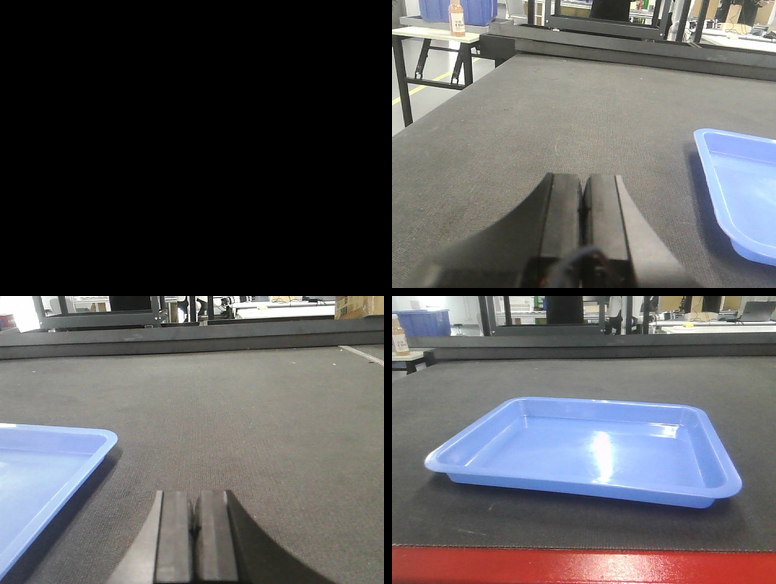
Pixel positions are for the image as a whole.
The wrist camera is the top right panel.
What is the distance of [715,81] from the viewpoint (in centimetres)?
89.0

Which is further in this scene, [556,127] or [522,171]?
[556,127]

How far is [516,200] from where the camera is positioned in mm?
323

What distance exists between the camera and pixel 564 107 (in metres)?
0.59

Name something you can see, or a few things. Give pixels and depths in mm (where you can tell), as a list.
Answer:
- side table (434, 35)
- dark blue bin (434, 9)
- small bottle (456, 19): 1289 mm
- blue tray (745, 192): 382 mm

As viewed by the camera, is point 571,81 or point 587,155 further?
point 571,81

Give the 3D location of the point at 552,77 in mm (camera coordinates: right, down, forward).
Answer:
(-65, -140, 779)

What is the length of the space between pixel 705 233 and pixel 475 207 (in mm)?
236

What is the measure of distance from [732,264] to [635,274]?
26.0cm

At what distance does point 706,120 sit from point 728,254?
36.7 centimetres

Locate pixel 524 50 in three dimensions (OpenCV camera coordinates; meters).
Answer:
(-0.175, -0.268, 0.985)

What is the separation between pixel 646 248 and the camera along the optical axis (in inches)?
2.92

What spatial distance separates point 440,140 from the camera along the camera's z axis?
0.43 m

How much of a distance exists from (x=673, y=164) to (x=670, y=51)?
2.067 feet

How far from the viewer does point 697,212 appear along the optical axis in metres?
0.33

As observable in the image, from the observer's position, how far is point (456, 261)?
0.06 meters

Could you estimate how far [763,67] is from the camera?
0.94 metres

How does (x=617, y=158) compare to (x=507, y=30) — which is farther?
(x=507, y=30)
